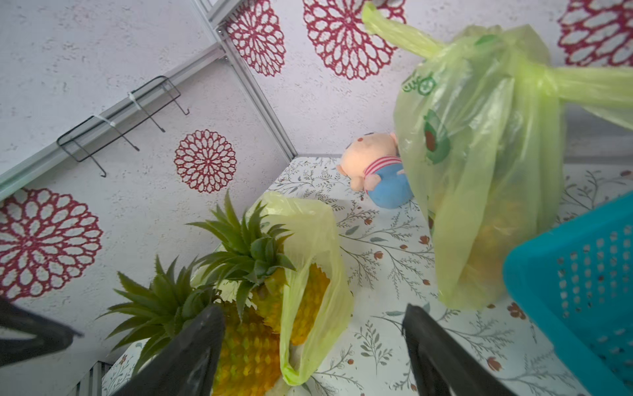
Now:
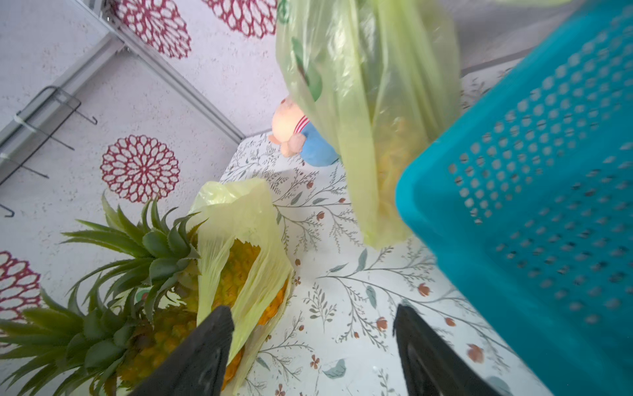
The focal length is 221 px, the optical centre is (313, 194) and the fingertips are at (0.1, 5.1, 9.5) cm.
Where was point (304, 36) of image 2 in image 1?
[445, 112]
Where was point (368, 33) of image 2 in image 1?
[513, 129]
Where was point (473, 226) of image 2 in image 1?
[563, 317]
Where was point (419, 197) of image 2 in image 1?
[529, 277]
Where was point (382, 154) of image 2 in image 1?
[485, 226]
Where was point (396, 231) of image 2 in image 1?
[471, 297]
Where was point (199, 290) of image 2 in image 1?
[283, 300]
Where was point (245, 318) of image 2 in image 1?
[321, 343]
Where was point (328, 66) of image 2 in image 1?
[464, 143]
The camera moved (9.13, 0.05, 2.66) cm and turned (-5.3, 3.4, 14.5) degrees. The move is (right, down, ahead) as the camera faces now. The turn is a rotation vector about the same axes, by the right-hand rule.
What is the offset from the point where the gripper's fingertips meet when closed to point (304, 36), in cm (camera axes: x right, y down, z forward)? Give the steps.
In image 1: (445, 112)
Lens distortion: small
Without the rotation = (445, 112) rotated by (5.3, -3.4, -14.5) degrees = (406, 61)
Disparity in x = 406 - 304 = 102 px
Pixels from centre = 406 - 313 = 93 px
Depth = (focal length * move right - pixels from centre * move ahead) / disparity = (221 * 9.13 - 93 * 2.66) / 102 = (2017.73 - 247.38) / 102 = 1770.35 / 102 = 17.4 cm
Right of the camera: about -0.7 cm
Down from the camera: about -11.5 cm
Offset = (right, down, depth) - fingertips = (-0.7, -11.5, 17.4) - (0.1, 5.1, 9.5) = (-0.8, -16.6, 7.9) cm
Would the fingertips close on that exact spot? no
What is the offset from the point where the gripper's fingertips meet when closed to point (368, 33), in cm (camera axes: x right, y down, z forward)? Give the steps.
In image 1: (513, 129)
Lens distortion: small
Without the rotation = (513, 129) rotated by (5.3, -3.4, -14.5) degrees = (474, 63)
Disparity in x = 474 - 368 = 106 px
Pixels from centre = 474 - 313 = 161 px
Depth = (focal length * move right - pixels from centre * move ahead) / disparity = (221 * 9.13 - 161 * 2.66) / 106 = (2017.73 - 428.26) / 106 = 1589.47 / 106 = 15.0 cm
Right of the camera: about 3.7 cm
Down from the camera: about -10.2 cm
Offset = (right, down, depth) - fingertips = (3.7, -10.2, 15.0) - (0.1, 5.1, 9.5) = (3.6, -15.3, 5.5) cm
Would the fingertips close on that exact spot? no
